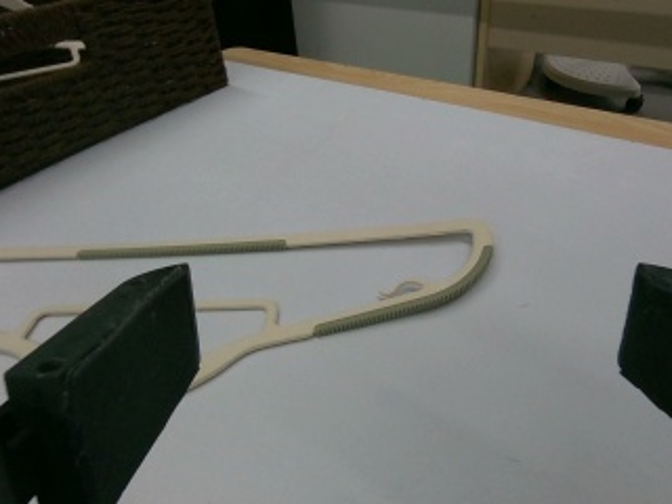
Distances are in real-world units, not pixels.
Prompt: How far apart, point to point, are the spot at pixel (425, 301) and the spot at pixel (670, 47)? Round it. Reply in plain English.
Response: approx 132 centimetres

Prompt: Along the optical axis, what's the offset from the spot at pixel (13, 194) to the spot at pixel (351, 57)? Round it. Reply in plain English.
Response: Something like 129 centimetres.

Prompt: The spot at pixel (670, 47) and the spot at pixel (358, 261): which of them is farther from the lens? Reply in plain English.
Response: It's the spot at pixel (670, 47).

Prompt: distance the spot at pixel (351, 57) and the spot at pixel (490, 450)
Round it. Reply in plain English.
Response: It's about 170 centimetres.

